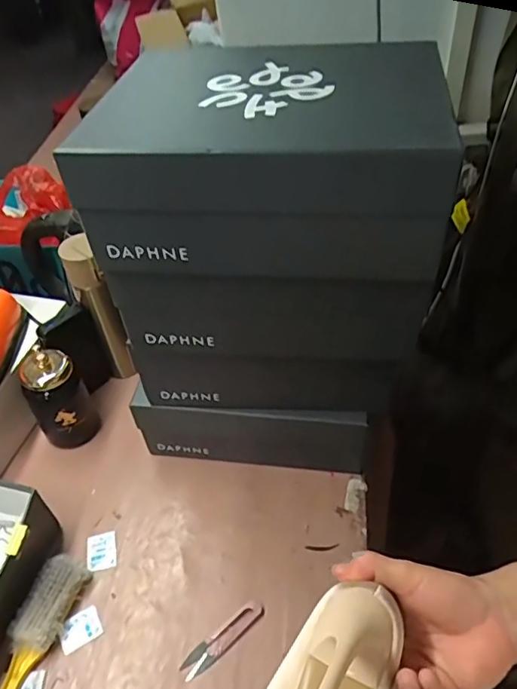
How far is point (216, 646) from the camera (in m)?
0.592
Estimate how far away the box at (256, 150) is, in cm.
48.6
